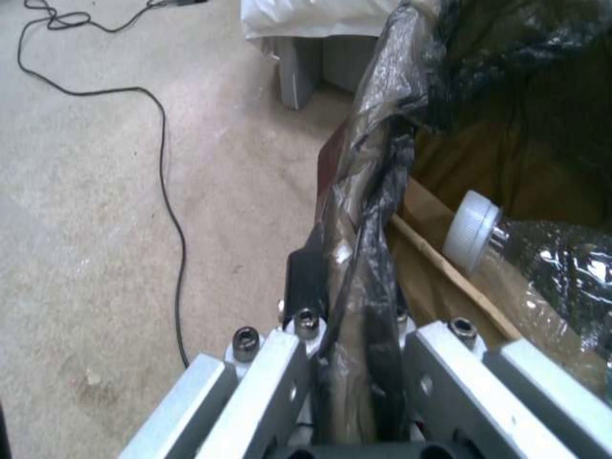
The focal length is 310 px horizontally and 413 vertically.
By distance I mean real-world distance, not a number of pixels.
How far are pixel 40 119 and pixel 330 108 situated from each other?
0.790 metres

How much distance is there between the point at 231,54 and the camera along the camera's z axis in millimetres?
1018

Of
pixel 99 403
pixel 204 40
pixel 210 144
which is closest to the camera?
pixel 99 403

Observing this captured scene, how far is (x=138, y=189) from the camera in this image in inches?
27.74

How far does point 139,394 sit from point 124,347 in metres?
0.073

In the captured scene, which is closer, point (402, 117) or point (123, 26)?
point (402, 117)

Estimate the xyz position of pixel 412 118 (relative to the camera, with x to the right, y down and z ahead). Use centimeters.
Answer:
(4.8, -3.8, 14.0)

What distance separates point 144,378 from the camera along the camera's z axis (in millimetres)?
498

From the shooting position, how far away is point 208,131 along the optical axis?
2.668ft

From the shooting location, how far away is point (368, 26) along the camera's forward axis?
0.614 m

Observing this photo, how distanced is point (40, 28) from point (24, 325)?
1.002 m

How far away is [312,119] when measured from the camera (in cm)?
83.7

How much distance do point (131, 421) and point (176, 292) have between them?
170 millimetres

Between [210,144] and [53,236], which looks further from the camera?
[210,144]

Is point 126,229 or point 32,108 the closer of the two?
point 126,229

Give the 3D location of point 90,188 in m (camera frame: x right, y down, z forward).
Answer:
(-0.492, -0.071, 0.705)

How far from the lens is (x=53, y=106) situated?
0.867 m

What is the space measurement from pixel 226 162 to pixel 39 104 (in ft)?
1.938

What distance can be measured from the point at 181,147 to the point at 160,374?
0.439m

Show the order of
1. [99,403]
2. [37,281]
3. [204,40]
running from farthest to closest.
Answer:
[204,40], [37,281], [99,403]

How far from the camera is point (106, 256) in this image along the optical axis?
2.002 feet

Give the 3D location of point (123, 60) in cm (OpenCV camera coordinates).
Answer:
(-59.0, -41.4, 100.3)

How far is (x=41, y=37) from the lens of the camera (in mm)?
1078
